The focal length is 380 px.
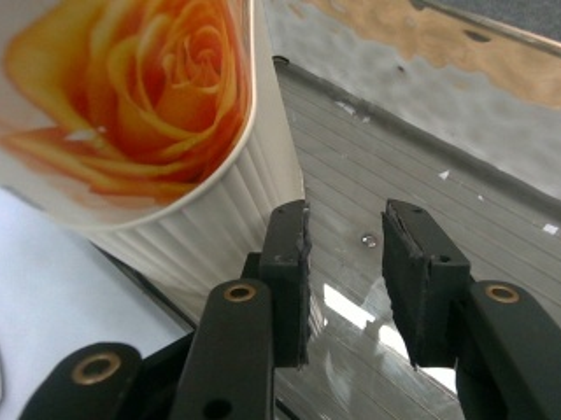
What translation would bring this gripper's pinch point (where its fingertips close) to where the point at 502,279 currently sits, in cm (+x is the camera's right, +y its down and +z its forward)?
(8.3, 2.5, 5.5)

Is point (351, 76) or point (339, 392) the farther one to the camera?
point (351, 76)

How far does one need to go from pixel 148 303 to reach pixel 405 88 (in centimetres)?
17.1

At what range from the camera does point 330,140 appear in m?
0.22

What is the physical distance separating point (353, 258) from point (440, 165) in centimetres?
7.1

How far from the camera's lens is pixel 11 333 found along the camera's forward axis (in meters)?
0.20

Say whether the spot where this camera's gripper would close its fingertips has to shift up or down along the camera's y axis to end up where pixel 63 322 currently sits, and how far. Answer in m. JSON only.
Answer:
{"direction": "down", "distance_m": 0.049}

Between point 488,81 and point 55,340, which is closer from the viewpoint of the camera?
point 488,81

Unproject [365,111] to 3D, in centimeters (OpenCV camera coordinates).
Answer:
(5.1, -5.9, 22.2)

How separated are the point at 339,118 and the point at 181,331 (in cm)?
14.4

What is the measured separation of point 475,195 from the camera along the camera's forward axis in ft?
0.61

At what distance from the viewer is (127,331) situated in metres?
0.19

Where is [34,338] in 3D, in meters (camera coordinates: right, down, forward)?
(-0.119, 0.063, 0.195)

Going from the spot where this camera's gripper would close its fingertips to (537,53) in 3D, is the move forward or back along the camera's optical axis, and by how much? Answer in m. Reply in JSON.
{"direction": "forward", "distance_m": 0.023}

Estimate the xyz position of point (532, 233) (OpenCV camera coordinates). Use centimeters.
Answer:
(12.1, 1.1, 17.2)

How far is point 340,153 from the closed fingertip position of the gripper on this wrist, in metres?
0.11

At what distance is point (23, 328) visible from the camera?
198mm

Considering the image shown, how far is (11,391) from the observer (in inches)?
7.27

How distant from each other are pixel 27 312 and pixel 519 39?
25.5 cm

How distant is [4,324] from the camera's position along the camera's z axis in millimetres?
201

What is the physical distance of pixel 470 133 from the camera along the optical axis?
0.19m

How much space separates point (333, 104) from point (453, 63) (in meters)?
0.08

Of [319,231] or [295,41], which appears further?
[295,41]

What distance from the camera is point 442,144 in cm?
20.2

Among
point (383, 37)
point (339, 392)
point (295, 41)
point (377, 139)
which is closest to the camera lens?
point (339, 392)

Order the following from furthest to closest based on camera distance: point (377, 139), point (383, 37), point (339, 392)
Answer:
point (377, 139) > point (383, 37) > point (339, 392)
